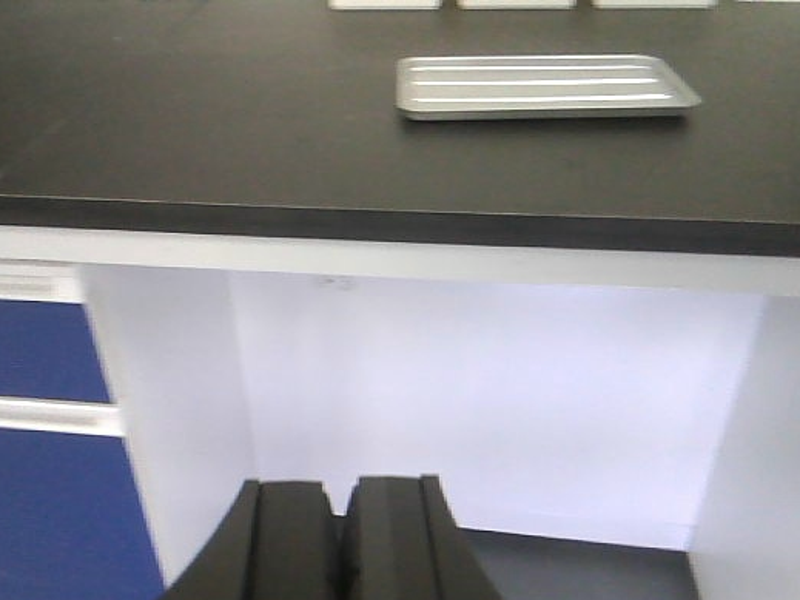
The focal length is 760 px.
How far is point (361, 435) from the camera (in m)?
1.168
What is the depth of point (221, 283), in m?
0.987
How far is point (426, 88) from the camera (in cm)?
66.3
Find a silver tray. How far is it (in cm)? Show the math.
Position in the image: (574, 85)
Opposite edges: (396, 89), (684, 84)
Size in pixels = √((684 - 396)² + (89 - 84)²) = 288 px
Physical size ≈ 24.5 cm
Distance = focal length · physical size / size in pixels = 760 · 24.5 / 288 = 64.7 cm
